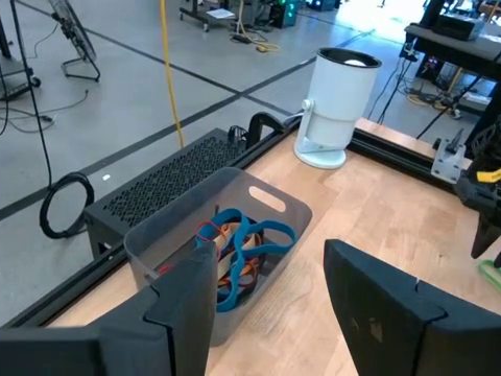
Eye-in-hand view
Q1. width of the white cylinder (m)?
A1. 0.096

Q2. Tell me how long the white cylinder is, end to end. (Unit: m)
A2. 0.165

Q3. How much distance separates the camera from the white cylinder (m)?
A3. 0.519

